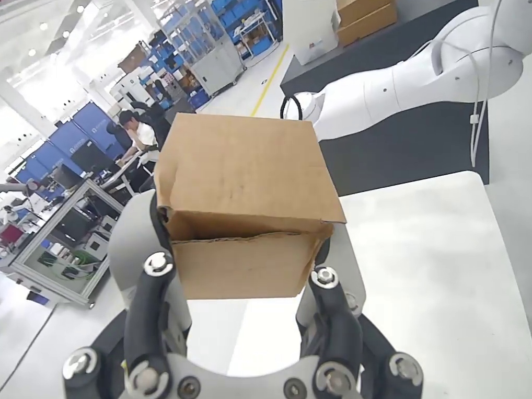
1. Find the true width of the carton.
Approximately 0.074 m.
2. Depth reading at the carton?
Approximately 0.105 m.
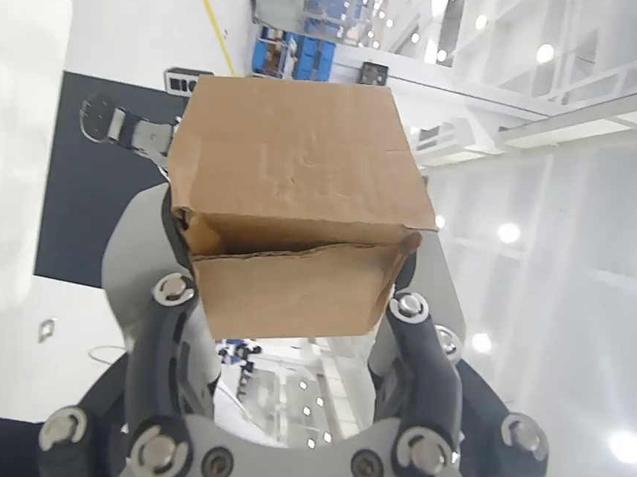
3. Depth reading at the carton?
Approximately 0.105 m.
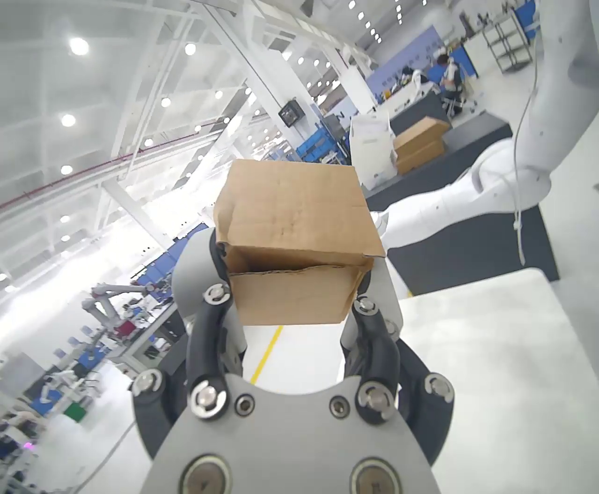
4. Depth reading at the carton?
Approximately 0.099 m.
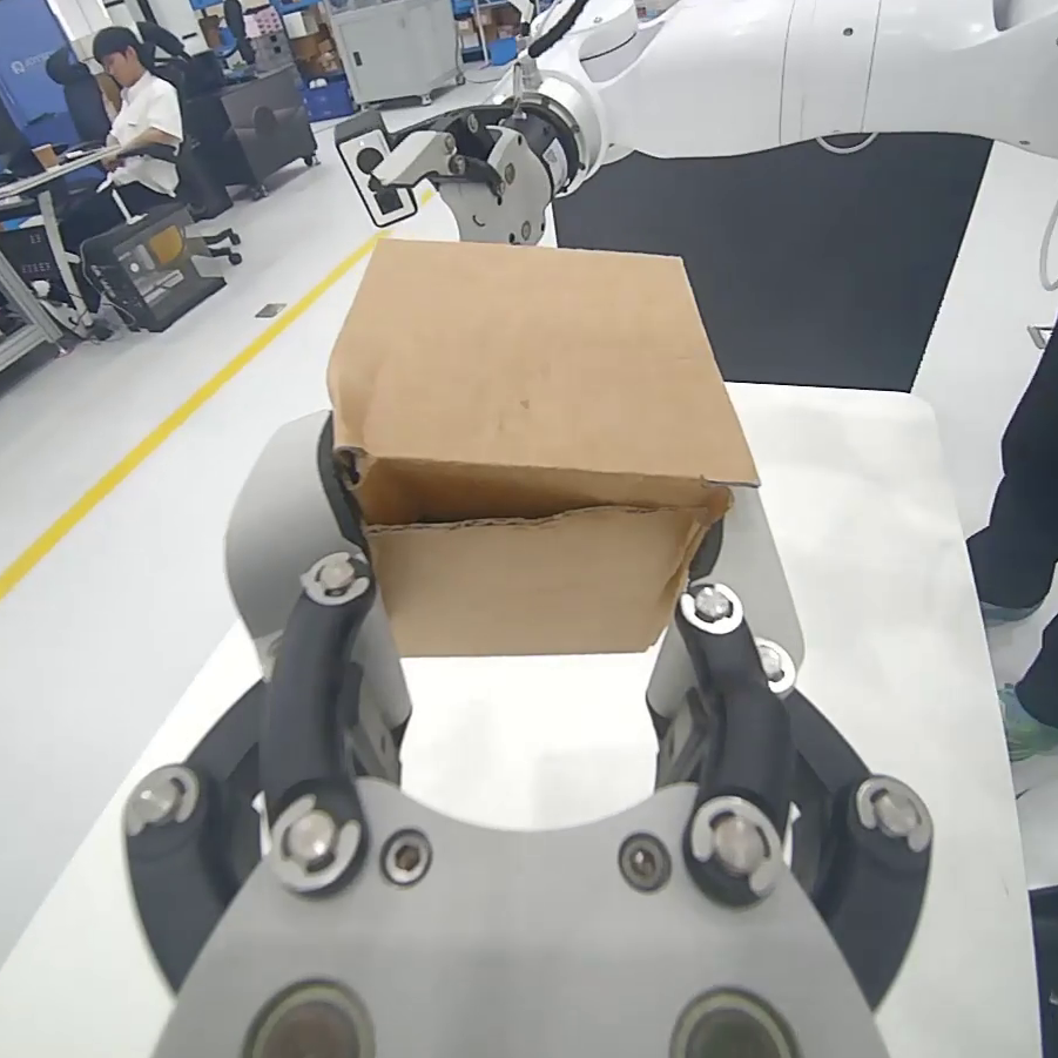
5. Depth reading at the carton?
Approximately 0.112 m.
